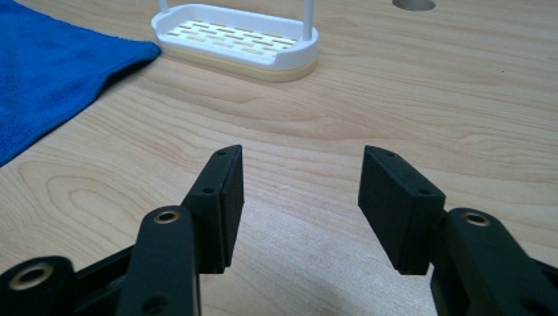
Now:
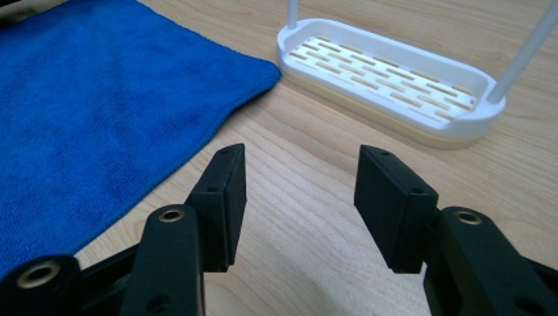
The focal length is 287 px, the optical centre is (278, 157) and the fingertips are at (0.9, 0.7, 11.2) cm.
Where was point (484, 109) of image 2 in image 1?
[301, 44]
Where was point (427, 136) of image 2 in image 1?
[265, 72]
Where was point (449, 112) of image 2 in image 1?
[279, 52]
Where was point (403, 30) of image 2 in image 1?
[270, 10]
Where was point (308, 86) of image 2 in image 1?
[181, 55]
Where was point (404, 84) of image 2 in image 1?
[254, 42]
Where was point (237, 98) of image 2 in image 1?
[115, 66]
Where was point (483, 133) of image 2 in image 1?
[310, 65]
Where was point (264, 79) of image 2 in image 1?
[141, 52]
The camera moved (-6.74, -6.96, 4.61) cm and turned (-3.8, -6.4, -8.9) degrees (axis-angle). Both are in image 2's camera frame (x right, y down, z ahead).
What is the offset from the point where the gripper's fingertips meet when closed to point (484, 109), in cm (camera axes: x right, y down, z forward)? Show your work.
Match in image 1: (301, 44)
Lens distortion: small
Without the rotation = (301, 44) rotated by (3.8, 6.4, 8.9) degrees = (354, 27)
Disparity in x = 354 - 484 = -130 px
Pixels from centre = 354 - 278 = 76 px
Depth = (focal length × move right - pixels from centre × move ahead) / disparity = (287 × (-6.74) - 76 × 4.61) / (-130) = (-1934.38 - 350.36) / (-130) = -2284.74 / (-130) = 17.6 cm
Right of the camera = (x - centre x) × depth / focal length = (484 - 278) × 17.6 / 287 = 12.6 cm
Down from the camera = (y - centre y) × depth / focal length = (109 - 157) × 17.6 / 287 = -2.9 cm
Offset = (right, down, depth) - fingertips = (12.6, -2.9, 17.6) - (0.9, 0.7, 11.2) = (11.7, -3.6, 6.4) cm
Is that point where the fingertips would close? no
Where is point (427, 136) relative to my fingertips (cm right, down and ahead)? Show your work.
Match in image 1: (265, 72)
Lens distortion: small
Without the rotation = (265, 72) rotated by (3.8, 6.4, 8.9) degrees = (312, 52)
Disparity in x = 312 - 427 = -115 px
Pixels from centre = 312 - 278 = 34 px
Depth = (focal length × move right - pixels from centre × move ahead) / disparity = (287 × (-6.74) - 34 × 4.61) / (-115) = (-1934.38 - 156.74) / (-115) = -2091.12 / (-115) = 18.2 cm
Right of the camera = (x - centre x) × depth / focal length = (427 - 278) × 18.2 / 287 = 9.4 cm
Down from the camera = (y - centre y) × depth / focal length = (136 - 157) × 18.2 / 287 = -1.3 cm
Offset = (right, down, depth) - fingertips = (9.4, -1.3, 18.2) - (0.9, 0.7, 11.2) = (8.5, -2.0, 7.0) cm
Is that point where the fingertips would close? no
